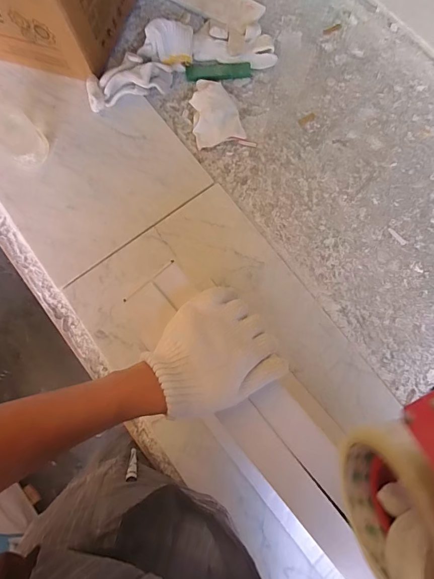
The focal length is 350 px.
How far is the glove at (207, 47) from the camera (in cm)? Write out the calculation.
Opposite edges: (144, 37), (274, 50)
Physical span: about 22.6 cm
Apparent span = sqrt((274 - 144)^2 + (50 - 37)^2) = 131 px
Distance from the camera = focal length * physical span / apparent span = 350 * 22.6 / 131 = 60.4 cm
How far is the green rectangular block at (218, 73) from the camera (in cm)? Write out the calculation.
Opposite edges: (185, 73), (252, 70)
Physical span: about 11.8 cm
Apparent span = sqrt((252 - 185)^2 + (73 - 70)^2) = 67 px
Distance from the camera = focal length * physical span / apparent span = 350 * 11.8 / 67 = 61.6 cm
